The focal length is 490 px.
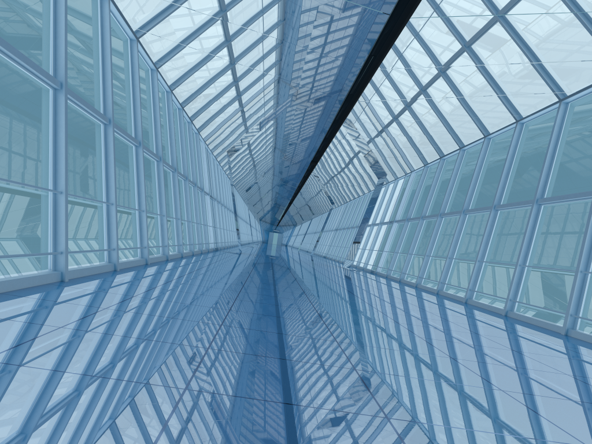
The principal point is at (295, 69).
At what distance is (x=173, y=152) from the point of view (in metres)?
13.9

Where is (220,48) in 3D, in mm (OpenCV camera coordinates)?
(-1454, -409, 9435)

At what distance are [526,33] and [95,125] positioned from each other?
2626cm

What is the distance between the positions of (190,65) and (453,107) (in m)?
5.99

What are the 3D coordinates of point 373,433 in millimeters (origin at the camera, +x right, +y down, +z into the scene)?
(348, 1629, 2191)

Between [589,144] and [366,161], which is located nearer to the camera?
[366,161]

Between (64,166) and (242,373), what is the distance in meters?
3.96

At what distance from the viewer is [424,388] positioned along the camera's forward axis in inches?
122

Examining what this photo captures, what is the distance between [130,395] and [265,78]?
812 cm

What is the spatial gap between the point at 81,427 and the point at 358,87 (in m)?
7.87

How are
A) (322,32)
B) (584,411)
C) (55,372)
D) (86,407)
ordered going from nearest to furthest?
1. (86,407)
2. (55,372)
3. (584,411)
4. (322,32)

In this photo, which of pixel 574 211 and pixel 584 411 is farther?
pixel 574 211

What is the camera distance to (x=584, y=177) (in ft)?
116

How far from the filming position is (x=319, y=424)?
2202 millimetres

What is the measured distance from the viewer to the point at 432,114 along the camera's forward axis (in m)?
11.3

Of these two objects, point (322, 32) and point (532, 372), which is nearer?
point (532, 372)

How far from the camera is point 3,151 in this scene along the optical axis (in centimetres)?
3123

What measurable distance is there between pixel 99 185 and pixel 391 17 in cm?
2216

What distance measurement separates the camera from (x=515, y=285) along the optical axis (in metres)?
9.48

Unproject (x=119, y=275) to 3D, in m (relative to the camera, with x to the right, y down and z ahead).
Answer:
(-2.45, 2.87, 6.82)

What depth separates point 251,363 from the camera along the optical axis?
308 centimetres

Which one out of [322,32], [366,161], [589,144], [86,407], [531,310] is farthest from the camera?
[589,144]

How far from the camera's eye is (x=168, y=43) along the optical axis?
10284 mm
